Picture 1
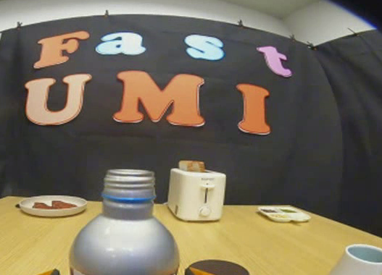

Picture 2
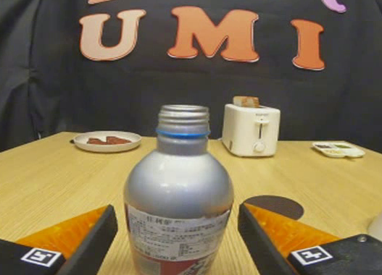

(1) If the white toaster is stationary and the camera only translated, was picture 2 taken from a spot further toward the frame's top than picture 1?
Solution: No
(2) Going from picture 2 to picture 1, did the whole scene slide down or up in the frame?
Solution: Down
